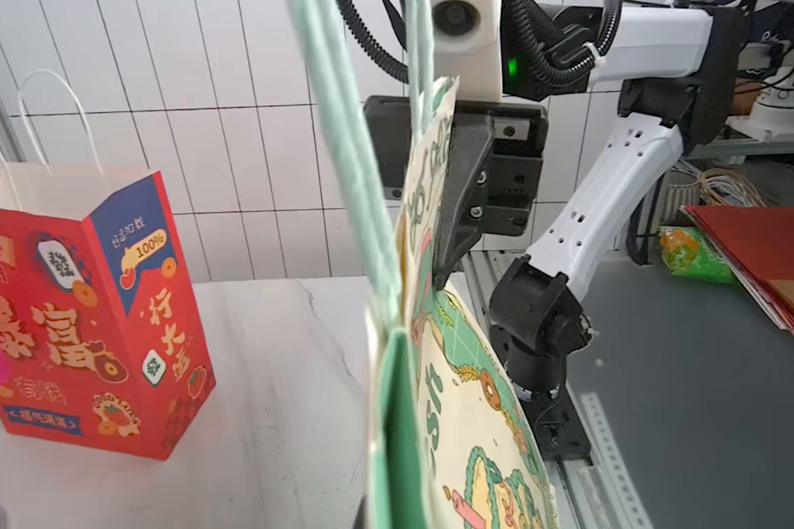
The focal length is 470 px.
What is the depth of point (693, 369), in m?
0.568
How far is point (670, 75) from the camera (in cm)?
45.2
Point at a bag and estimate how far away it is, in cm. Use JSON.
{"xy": [58, 243], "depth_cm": 38.7}
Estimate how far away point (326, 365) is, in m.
0.600
